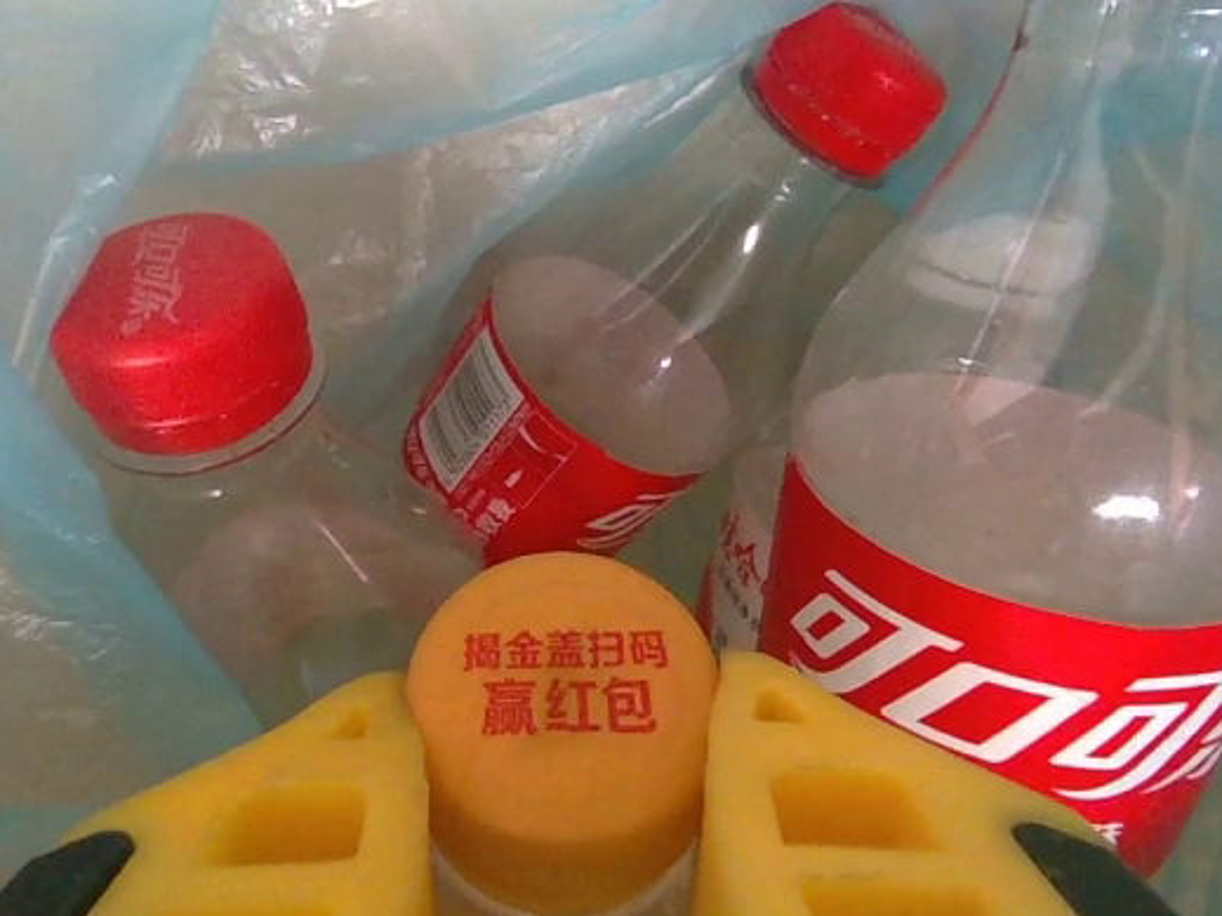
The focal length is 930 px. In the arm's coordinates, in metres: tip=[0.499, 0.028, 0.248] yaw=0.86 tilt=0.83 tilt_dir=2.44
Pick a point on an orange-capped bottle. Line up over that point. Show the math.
Orange-capped bottle: at (566, 695)
Going straight down, the gripper lands at: (559, 729)
Gap right in the image: about 0.000 m
Gap up in the image: about 0.003 m
Image right, in the arm's axes = (cos(yaw), sin(yaw)) = (cos(0.86), sin(0.86)) = (0.652, 0.758)
Image up, in the arm's axes = (-sin(yaw), cos(yaw)) = (-0.758, 0.652)
Move = gap right * image right + gap up * image up = 0.000 * (0.652, 0.758) + 0.003 * (-0.758, 0.652) = (-0.002, 0.002) m
New position = tip + move = (0.499, 0.028) + (-0.002, 0.002) = (0.497, 0.030) m
Distance to move = sqrt((-0.002)^2 + 0.002^2) = 0.003 m
Lined up before moving (within 0.02 m)? 0.003 < 0.02, so yes
